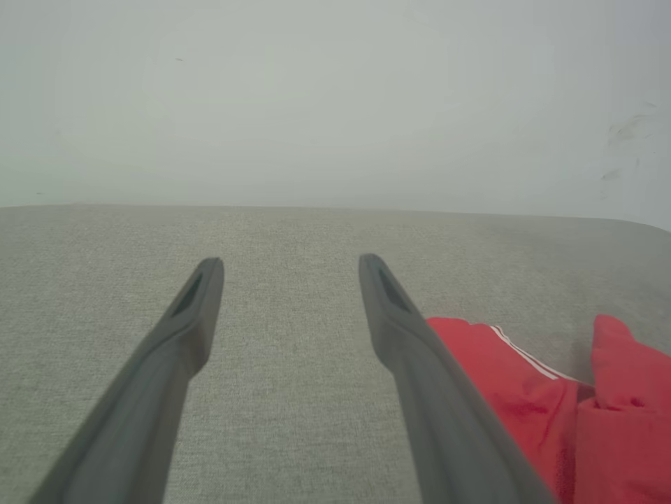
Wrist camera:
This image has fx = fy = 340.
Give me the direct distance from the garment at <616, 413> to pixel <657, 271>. 36.3 cm
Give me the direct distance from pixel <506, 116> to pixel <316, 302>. 55.6 cm
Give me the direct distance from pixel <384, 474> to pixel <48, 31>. 68.0 cm
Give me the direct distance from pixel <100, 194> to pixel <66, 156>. 8.2 cm
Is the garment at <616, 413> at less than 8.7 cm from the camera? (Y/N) N
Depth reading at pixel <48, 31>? 44.1 cm
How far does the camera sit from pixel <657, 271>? 43.2 cm
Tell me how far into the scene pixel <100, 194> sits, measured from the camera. 58.2 cm
